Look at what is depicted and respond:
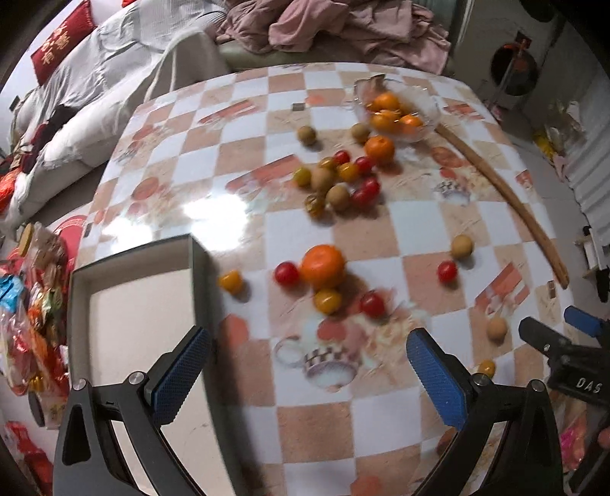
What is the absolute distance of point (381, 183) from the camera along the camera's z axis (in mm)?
248

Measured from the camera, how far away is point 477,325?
189 millimetres

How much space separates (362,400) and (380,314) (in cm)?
7.8

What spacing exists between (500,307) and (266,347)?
0.251m

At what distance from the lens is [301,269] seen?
19.3 centimetres

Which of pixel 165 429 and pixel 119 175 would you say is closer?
pixel 165 429

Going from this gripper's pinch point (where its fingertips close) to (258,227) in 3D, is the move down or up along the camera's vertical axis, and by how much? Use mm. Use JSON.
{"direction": "up", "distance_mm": 68}

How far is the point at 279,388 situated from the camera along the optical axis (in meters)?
0.182

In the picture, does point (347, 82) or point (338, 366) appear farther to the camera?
point (347, 82)

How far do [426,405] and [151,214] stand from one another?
0.375 m

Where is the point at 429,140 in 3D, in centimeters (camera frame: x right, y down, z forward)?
(17.6, -17.3, 27.4)

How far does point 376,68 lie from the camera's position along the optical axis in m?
0.341

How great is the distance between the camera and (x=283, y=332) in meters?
0.198

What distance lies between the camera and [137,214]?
251 mm

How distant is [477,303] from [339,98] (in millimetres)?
349

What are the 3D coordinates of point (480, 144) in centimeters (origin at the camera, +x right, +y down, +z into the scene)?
(28.7, -19.2, 27.5)

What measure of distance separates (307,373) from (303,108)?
34.5 cm

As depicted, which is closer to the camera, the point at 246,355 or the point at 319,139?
the point at 246,355

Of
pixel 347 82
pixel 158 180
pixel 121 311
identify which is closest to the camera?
pixel 121 311

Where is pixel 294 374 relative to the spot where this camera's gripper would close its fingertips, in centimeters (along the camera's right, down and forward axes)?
(-1.1, 6.3, 5.5)

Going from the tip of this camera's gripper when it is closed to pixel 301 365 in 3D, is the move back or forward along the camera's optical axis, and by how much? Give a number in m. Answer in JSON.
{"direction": "forward", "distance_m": 0.058}

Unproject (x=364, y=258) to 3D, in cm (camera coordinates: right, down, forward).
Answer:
(5.4, -0.2, 21.9)

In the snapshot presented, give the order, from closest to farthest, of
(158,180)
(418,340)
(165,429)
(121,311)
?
(418,340), (165,429), (121,311), (158,180)

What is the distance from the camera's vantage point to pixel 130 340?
192 millimetres

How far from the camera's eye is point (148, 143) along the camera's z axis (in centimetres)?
30.3

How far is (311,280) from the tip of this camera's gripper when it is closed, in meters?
0.060

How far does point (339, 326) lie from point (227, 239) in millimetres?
140
